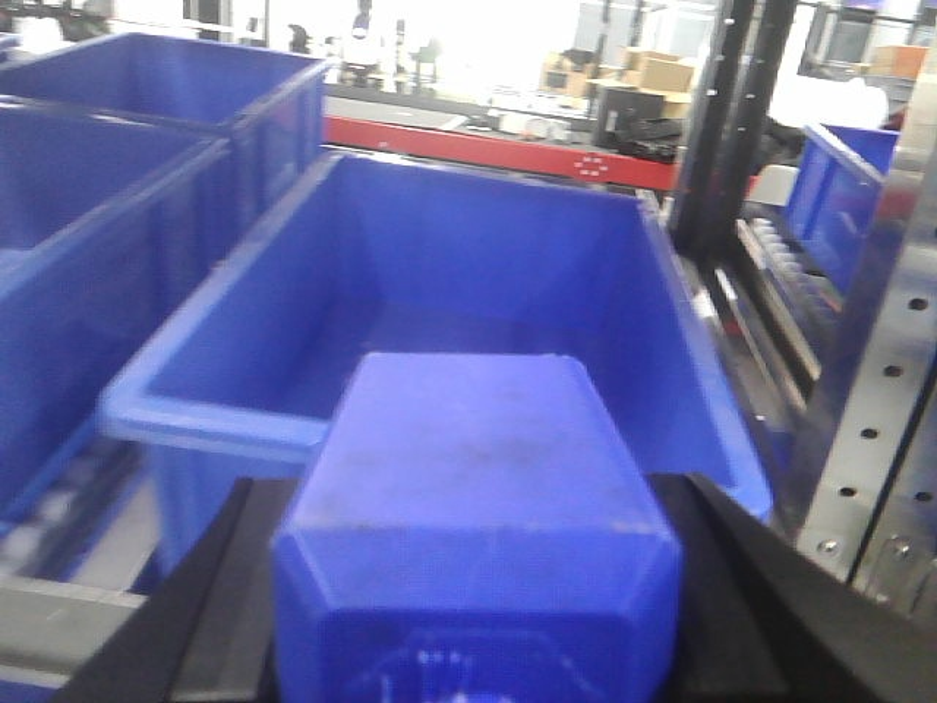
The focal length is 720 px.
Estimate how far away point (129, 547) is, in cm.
50.0
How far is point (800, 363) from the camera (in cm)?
81.6
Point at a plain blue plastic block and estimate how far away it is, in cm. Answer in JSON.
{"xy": [476, 545], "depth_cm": 6.9}
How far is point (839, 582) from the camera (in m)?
0.080
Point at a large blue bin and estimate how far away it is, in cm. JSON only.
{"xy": [382, 255], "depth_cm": 79.1}
